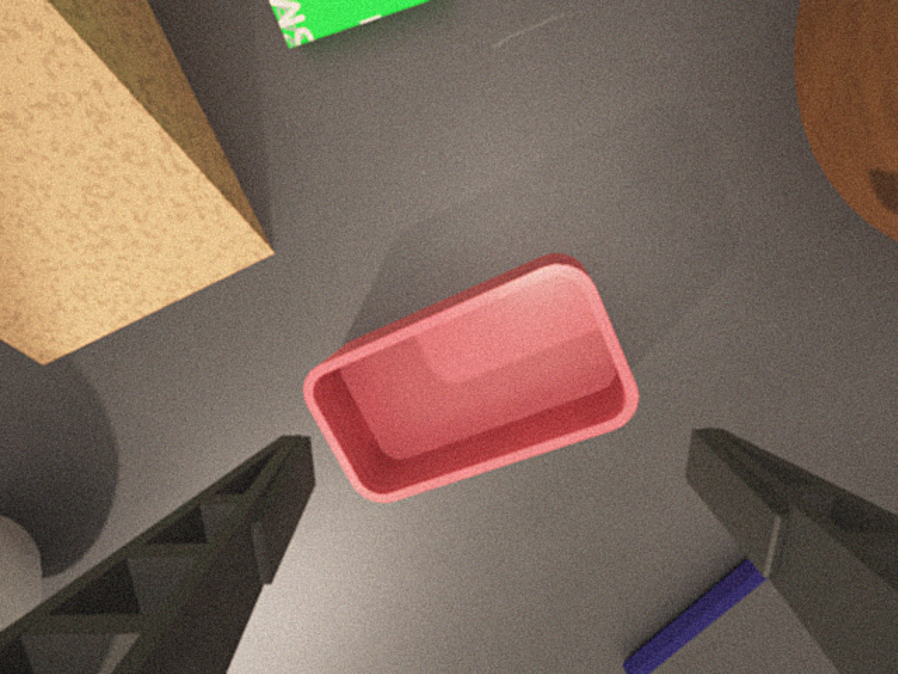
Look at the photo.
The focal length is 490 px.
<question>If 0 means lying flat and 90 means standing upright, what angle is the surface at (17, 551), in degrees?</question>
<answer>49</answer>
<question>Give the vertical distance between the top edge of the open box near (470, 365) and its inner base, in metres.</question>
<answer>0.022</answer>
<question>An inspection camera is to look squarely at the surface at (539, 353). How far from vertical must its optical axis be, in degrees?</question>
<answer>0</answer>
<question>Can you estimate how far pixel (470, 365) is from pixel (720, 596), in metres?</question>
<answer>0.115</answer>
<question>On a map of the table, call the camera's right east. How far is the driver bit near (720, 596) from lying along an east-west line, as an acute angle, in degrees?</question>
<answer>57</answer>
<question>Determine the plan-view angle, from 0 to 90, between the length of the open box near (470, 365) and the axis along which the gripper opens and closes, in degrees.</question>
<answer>25</answer>
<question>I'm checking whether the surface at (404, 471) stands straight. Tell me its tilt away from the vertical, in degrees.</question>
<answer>0</answer>
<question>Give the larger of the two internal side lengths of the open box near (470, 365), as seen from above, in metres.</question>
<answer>0.086</answer>
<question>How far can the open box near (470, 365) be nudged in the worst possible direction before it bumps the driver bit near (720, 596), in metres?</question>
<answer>0.073</answer>
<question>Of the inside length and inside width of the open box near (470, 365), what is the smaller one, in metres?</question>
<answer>0.044</answer>
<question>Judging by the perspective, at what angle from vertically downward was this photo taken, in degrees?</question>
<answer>20</answer>
